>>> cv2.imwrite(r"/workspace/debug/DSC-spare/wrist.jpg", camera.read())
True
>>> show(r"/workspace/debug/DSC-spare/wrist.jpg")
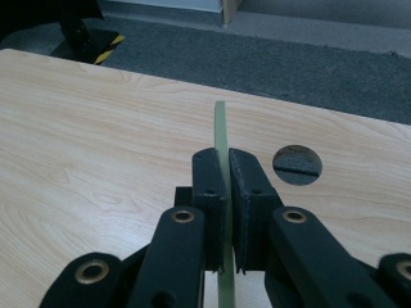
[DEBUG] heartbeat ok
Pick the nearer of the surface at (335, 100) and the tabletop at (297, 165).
Pretty sure it's the tabletop at (297, 165).

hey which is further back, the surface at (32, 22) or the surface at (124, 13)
I'd go with the surface at (124, 13).

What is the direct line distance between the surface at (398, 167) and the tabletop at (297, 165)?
Roughly 9.5 cm.

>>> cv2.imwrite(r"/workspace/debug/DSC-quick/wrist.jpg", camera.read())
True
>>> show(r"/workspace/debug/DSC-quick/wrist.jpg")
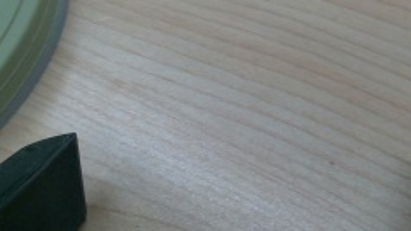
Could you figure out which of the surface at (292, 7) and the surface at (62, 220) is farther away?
The surface at (292, 7) is the more distant one.

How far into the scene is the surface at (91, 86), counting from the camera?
Estimated at 11.7 cm.

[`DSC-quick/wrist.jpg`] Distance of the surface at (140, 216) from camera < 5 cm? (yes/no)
No.

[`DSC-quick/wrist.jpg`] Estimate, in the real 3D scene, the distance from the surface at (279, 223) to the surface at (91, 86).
6.9 cm

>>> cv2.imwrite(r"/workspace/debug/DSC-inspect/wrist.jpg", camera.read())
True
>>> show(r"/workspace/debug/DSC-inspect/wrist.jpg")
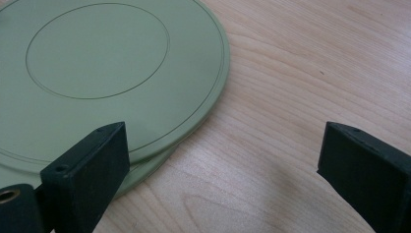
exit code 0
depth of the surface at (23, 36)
Maybe 12.8 cm.

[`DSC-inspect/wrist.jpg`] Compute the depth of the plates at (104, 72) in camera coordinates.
I'd say 12.5 cm.

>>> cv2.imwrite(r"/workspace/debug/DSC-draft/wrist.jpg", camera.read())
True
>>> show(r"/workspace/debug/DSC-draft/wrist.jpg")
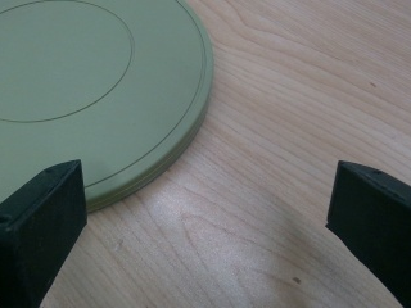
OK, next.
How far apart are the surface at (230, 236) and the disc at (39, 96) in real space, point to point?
About 10.2 cm.

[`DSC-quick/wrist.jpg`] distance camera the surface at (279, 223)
Maybe 9.3 cm.

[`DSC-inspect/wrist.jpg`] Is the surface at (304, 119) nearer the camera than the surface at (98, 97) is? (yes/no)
No.

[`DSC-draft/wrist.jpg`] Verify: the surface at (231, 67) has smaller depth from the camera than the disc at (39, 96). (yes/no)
No.

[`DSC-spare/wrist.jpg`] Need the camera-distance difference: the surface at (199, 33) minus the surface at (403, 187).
Around 119.8 cm deeper.

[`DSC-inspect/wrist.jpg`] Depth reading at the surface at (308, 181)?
It's about 11.5 cm away.

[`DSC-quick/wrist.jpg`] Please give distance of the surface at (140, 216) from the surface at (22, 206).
Looks like 3.8 cm.

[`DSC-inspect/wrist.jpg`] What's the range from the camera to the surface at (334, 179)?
Approximately 7.9 cm.

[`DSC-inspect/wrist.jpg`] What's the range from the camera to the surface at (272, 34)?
Its depth is about 17.1 cm.

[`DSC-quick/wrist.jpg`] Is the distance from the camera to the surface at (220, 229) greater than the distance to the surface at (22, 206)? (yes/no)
Yes.

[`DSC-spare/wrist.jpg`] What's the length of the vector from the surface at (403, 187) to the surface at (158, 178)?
That's roughly 24.2 cm.

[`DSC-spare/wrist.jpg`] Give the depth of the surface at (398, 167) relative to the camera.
27.9 cm.

